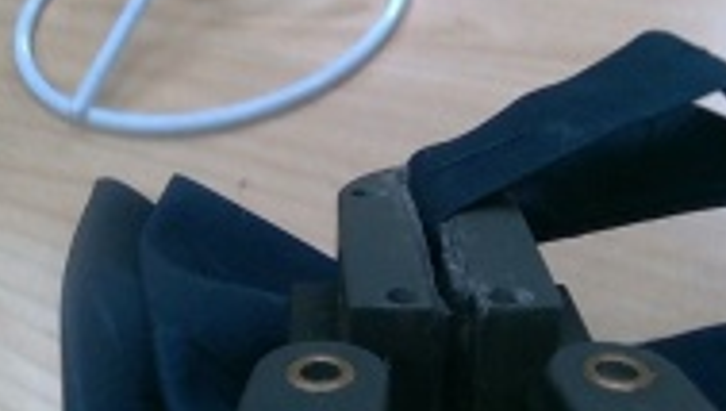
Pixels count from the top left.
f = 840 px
Operator: If I'm looking through this camera, how far away is pixel x=520, y=132? [cm] No need to be exact.
Robot: 12 centimeters
Operator: Can you measure pixel x=628, y=255 to pixel x=278, y=24? [cm] No need to be exact.
Robot: 14 centimeters
Operator: Pixel x=459, y=401 or pixel x=339, y=117, which one's closer?
Robot: pixel x=459, y=401
Operator: Which is closest to the camera between pixel x=278, y=24 and pixel x=724, y=259?
Robot: pixel x=724, y=259
